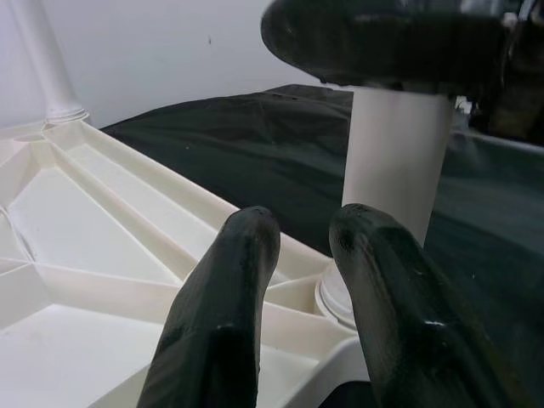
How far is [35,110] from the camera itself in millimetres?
414

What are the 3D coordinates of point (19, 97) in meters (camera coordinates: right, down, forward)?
(-0.302, -0.126, 0.402)

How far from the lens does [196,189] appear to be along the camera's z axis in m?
0.254

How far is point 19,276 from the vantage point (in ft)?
0.558

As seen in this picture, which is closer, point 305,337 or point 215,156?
point 305,337

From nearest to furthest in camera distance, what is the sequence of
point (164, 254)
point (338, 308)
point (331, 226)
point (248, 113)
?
point (331, 226), point (338, 308), point (164, 254), point (248, 113)

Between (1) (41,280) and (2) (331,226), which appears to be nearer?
(2) (331,226)

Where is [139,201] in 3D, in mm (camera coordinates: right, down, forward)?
(-105, -2, 265)

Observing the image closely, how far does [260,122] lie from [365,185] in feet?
1.132

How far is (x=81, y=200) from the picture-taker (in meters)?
0.274

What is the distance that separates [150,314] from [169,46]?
17.82 inches

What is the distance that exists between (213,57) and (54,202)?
376mm

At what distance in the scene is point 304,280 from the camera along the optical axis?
16.2 cm

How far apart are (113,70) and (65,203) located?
0.262 meters

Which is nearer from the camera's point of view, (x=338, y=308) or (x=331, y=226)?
(x=331, y=226)

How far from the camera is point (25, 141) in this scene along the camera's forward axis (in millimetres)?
348

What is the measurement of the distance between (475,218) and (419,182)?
0.181 m

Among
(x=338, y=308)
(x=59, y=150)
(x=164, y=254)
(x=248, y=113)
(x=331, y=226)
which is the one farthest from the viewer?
(x=248, y=113)

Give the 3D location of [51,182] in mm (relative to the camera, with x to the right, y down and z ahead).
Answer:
(-197, -19, 300)

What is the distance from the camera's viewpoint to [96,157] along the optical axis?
0.344 m

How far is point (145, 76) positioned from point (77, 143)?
0.170 metres

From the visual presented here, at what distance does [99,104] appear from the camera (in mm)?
456

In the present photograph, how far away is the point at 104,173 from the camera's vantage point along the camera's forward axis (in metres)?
0.310
